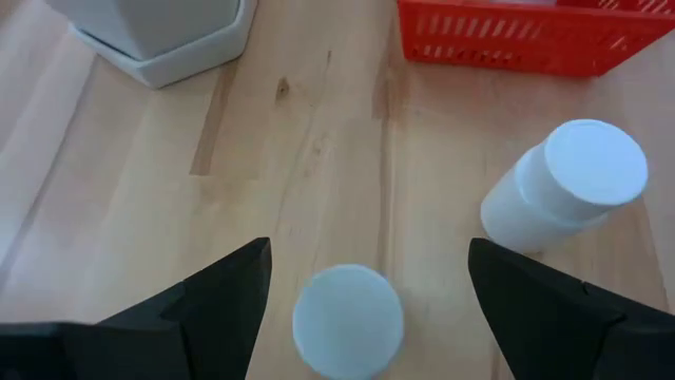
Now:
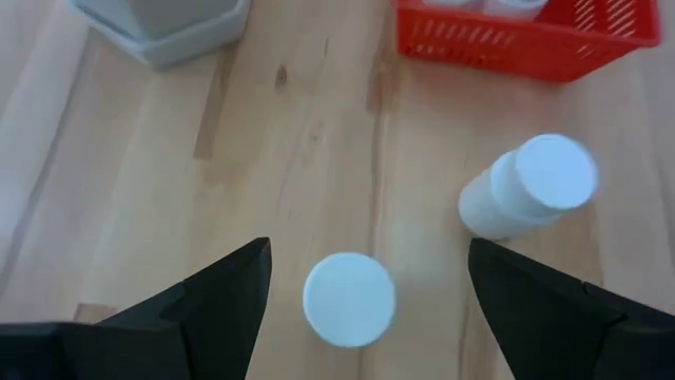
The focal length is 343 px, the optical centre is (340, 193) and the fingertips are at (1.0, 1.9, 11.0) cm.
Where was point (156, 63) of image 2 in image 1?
[155, 82]
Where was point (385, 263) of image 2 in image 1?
[394, 280]
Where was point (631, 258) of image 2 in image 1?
out of view
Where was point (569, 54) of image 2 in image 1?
[594, 40]
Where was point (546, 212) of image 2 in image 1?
[589, 212]
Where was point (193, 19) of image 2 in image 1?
[190, 34]
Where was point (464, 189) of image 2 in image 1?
[486, 196]
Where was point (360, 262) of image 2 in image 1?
[359, 274]
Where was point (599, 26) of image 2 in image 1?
[626, 4]
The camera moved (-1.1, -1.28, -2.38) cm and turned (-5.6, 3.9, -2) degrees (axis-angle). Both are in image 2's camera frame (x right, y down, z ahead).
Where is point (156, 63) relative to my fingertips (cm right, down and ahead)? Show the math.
Match in image 1: (155, 82)
Lens distortion: small
Corrected for the turn = (155, 82) rotated by (5.6, -3.9, 2) degrees = (120, 31)
Disparity in x = 120 - 156 = -36 px
Pixels from centre = 120 - 340 = -220 px
Depth = (focal length * move right - pixels from centre * move ahead) / disparity = (343 * (-1.1) - (-220) * (-2.38)) / (-36) = (-377.3 - 523.6) / (-36) = -900.9 / (-36) = 25.0 cm
Right of the camera: about -13.6 cm
Down from the camera: about -9.6 cm
Offset = (right, down, depth) - fingertips = (-13.6, -9.6, 25.0) - (1.0, 1.9, 11.0) = (-14.6, -11.5, 14.0) cm
Would the fingertips close on that exact spot? no
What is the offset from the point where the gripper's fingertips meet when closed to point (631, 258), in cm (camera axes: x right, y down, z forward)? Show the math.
Match in image 1: out of view, so can't triangulate
Depth by eye: about 22.6 cm
Right of the camera: about 19.4 cm
Down from the camera: about 4.3 cm
Offset = (right, down, depth) - fingertips = (19.4, 4.3, 22.6) - (1.0, 1.9, 11.0) = (18.4, 2.4, 11.6) cm
Would the fingertips close on that exact spot? no
